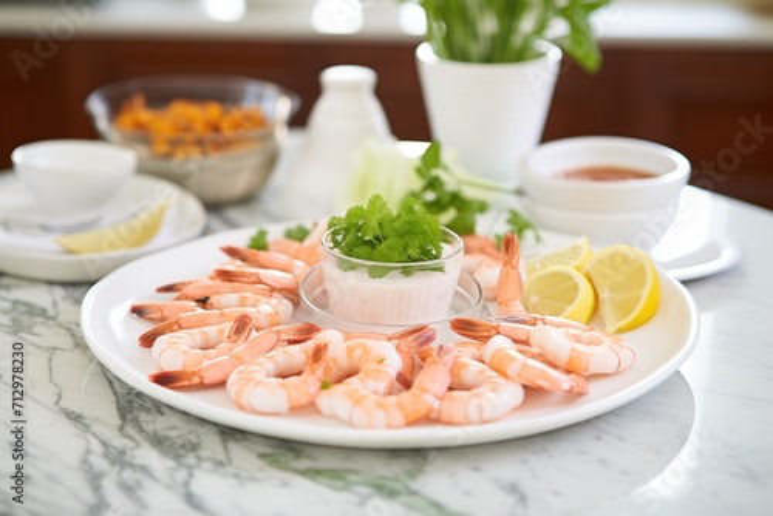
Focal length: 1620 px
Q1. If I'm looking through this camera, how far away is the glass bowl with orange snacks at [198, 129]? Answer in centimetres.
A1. 113.6 cm

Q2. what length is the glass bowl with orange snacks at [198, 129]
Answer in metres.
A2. 0.140 m

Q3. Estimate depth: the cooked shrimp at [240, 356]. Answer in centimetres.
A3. 83.0 cm

